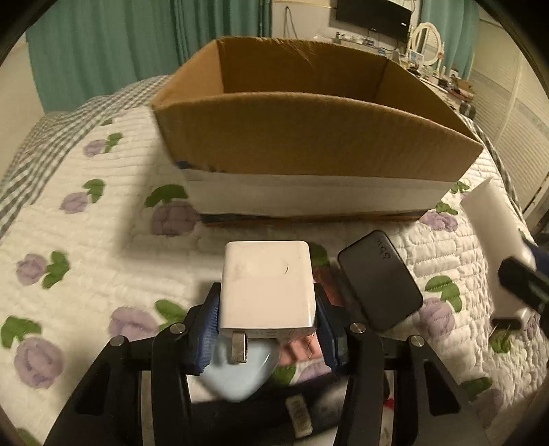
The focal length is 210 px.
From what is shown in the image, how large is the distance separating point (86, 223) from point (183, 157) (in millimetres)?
158

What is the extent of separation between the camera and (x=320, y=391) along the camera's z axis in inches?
3.89

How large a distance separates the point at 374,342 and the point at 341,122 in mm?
92

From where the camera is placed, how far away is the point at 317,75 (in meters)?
0.201

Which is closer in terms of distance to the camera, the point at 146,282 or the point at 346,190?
the point at 346,190

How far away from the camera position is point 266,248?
0.116m

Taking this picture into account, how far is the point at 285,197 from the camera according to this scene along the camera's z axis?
0.126 m

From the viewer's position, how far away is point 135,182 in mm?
196

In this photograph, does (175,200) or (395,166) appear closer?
(395,166)

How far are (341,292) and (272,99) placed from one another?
137 millimetres

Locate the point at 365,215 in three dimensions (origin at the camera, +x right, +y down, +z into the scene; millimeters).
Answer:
(80, -15, 157)

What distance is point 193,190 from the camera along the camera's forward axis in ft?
0.390

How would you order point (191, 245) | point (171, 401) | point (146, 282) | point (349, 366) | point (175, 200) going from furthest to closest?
point (175, 200)
point (191, 245)
point (146, 282)
point (349, 366)
point (171, 401)

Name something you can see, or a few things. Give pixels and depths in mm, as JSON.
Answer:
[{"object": "white wall charger", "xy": [268, 285], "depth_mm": 102}, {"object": "black power bank", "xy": [377, 278], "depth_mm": 126}, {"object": "box", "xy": [309, 137], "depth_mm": 87}]

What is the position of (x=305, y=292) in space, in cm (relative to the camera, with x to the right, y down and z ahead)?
(1.9, 2.8, 9.9)

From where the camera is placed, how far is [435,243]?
0.519 feet

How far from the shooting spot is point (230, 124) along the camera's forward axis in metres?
0.079

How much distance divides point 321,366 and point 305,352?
17 mm
